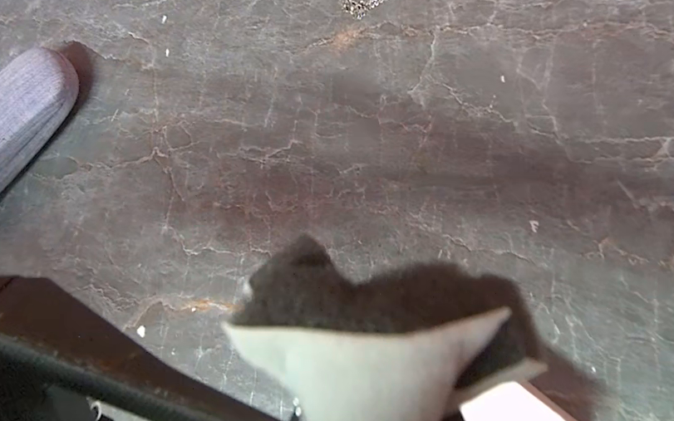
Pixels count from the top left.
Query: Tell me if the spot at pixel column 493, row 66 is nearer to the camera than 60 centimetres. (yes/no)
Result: yes
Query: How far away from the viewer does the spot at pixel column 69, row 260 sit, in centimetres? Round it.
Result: 41 centimetres
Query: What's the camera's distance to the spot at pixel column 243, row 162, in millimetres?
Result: 368 millimetres
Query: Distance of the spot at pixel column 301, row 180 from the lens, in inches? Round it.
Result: 14 inches
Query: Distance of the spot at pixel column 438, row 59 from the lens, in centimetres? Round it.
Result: 33 centimetres
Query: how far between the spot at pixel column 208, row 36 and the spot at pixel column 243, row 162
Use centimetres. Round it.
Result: 10 centimetres
